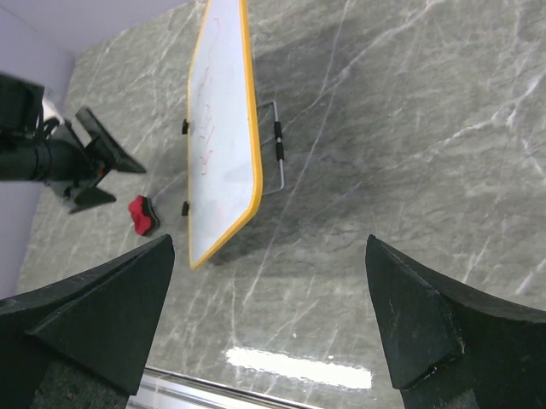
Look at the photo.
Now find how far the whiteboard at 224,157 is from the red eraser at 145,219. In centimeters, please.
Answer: About 28.5 centimeters
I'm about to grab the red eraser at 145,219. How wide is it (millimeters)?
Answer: About 37 millimeters
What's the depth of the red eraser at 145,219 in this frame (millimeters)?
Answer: About 555 millimeters
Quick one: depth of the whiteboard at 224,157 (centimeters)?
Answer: About 33.7 centimeters
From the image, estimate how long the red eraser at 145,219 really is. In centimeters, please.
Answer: About 6.9 centimeters
